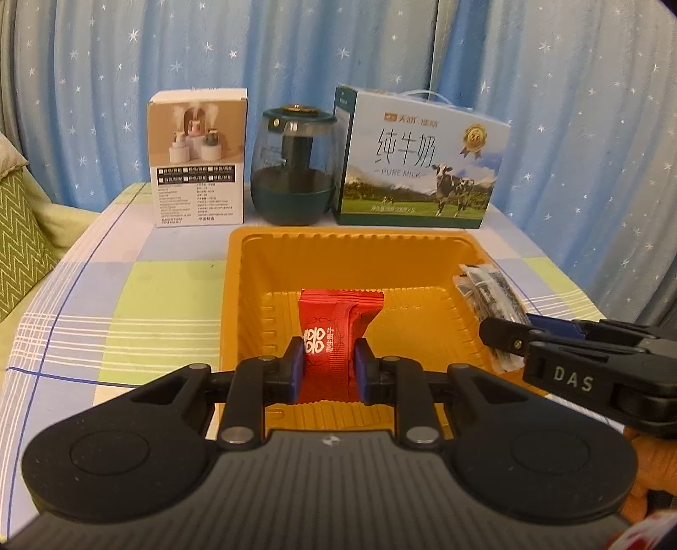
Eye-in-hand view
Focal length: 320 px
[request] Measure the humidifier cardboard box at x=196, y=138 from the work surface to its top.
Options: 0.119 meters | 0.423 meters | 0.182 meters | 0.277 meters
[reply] 0.182 meters
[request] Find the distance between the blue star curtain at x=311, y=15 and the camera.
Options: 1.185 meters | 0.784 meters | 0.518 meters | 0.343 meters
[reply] 0.518 meters
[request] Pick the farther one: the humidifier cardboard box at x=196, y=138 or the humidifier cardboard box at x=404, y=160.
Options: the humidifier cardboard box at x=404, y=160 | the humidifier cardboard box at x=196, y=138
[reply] the humidifier cardboard box at x=404, y=160
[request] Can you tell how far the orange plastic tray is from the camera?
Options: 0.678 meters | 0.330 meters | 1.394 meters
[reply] 0.330 meters
